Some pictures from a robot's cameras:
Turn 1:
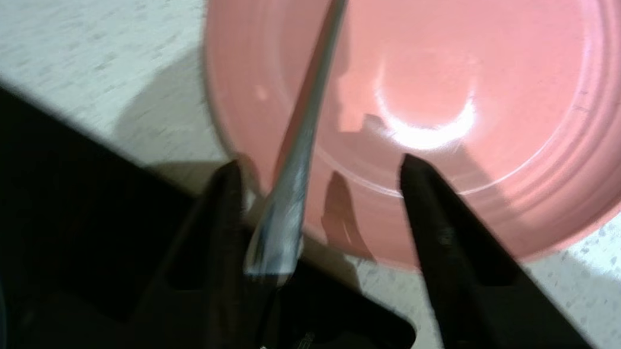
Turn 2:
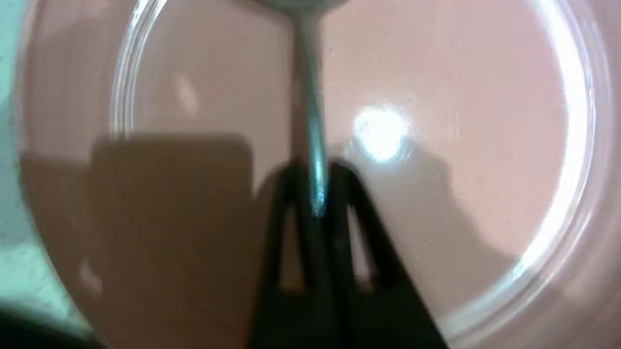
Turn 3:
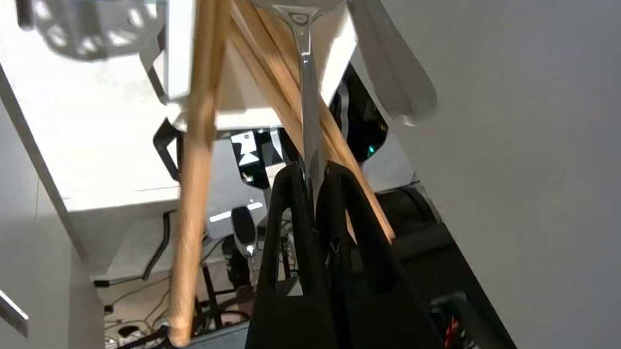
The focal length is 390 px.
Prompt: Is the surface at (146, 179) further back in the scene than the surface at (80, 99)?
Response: yep

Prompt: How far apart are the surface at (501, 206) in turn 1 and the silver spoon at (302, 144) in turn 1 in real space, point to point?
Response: about 8.8 centimeters

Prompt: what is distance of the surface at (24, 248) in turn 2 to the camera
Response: about 12.2 centimeters

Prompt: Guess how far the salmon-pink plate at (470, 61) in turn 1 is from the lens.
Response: about 17.3 centimeters

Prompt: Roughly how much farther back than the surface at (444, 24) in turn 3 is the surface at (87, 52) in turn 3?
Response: about 55.1 centimeters

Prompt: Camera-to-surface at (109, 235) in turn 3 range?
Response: about 123.6 centimeters

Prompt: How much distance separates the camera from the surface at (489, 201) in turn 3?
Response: about 18.8 centimeters

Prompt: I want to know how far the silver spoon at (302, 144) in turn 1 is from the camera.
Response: about 16.3 centimeters

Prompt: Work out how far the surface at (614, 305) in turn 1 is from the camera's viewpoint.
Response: about 17.4 centimeters

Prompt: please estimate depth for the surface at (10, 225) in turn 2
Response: about 12.2 centimeters

